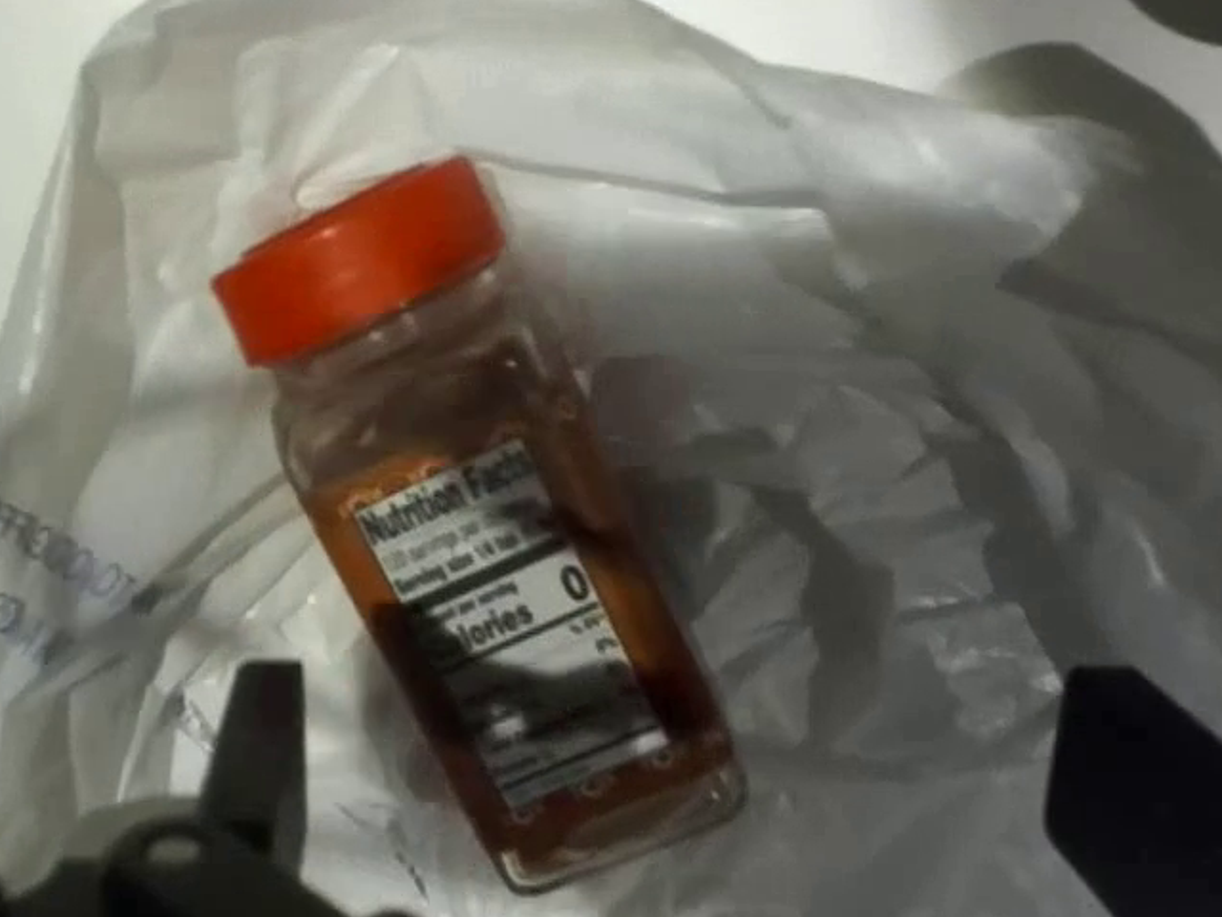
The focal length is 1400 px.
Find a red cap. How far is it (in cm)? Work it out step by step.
Pixel: (409, 237)
Edges: (232, 325), (488, 197)
Apparent span = sqrt((488 - 232)^2 + (325 - 197)^2) = 286 px
True span ≈ 4.0 cm
Depth = focal length * true span / apparent span = 1400 * 4.0 / 286 = 19.6 cm
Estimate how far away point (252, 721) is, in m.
0.139
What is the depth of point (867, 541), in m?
0.223
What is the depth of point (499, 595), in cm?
20.2
